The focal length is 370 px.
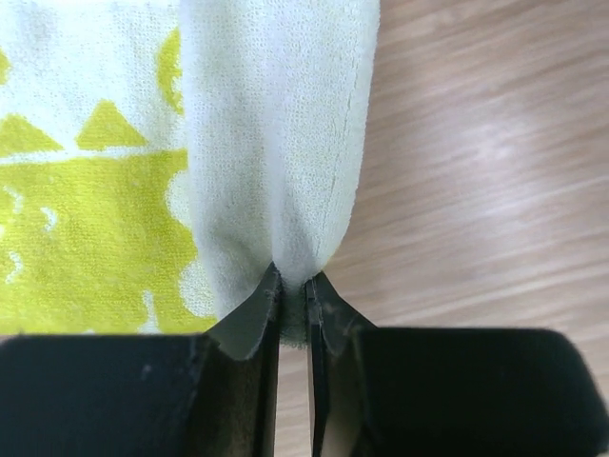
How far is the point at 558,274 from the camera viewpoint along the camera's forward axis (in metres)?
0.149

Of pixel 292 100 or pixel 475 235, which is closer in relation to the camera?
pixel 292 100

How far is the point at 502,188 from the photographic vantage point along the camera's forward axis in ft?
0.470

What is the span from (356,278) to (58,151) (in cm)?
12.6

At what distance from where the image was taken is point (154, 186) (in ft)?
0.462

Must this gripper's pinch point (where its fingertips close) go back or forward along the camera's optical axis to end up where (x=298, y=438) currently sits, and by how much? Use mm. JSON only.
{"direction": "forward", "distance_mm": 30}

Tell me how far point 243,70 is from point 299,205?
4.8 centimetres

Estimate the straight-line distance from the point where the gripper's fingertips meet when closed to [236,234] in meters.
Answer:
0.030

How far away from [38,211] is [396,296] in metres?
0.147

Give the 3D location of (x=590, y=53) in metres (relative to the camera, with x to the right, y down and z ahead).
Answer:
(0.100, -0.062, 0.130)

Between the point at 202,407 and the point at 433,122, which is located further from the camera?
the point at 433,122

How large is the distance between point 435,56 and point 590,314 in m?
0.121

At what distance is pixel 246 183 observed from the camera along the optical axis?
0.132 metres

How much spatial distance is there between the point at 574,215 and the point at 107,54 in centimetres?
18.4

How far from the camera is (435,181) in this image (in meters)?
0.145

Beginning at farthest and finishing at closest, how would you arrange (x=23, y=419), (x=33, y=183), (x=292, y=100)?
1. (x=33, y=183)
2. (x=292, y=100)
3. (x=23, y=419)

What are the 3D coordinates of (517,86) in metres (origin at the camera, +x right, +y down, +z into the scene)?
(0.077, -0.052, 0.134)

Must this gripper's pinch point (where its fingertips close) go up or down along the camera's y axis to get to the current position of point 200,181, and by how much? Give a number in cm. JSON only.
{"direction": "up", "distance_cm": 3.6}

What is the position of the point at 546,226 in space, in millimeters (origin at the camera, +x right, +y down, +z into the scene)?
(94, -2, 145)

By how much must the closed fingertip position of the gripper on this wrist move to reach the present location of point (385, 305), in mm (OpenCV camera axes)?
(38, 13, 10)

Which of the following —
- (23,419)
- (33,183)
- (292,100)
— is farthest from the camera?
(33,183)

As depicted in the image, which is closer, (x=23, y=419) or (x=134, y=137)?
(x=23, y=419)

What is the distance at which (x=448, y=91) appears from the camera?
0.449 ft

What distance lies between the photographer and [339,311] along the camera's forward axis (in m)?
0.097

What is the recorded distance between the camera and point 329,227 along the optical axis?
127mm

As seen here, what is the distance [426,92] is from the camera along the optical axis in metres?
0.138

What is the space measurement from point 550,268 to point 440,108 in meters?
0.079
